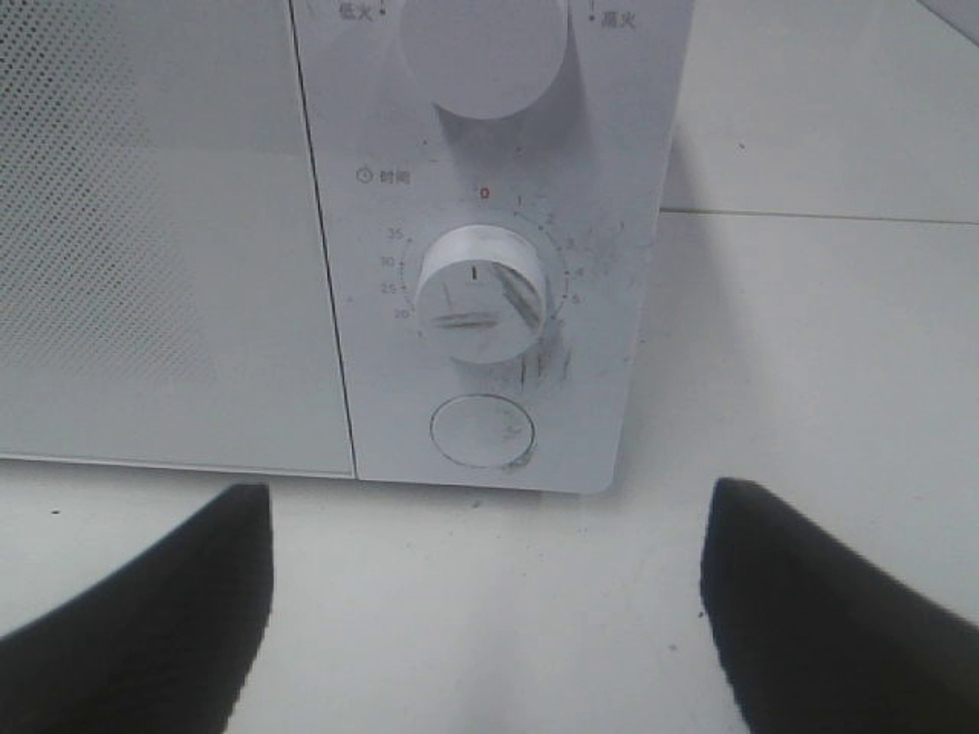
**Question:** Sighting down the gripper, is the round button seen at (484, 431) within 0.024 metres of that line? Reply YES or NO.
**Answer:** NO

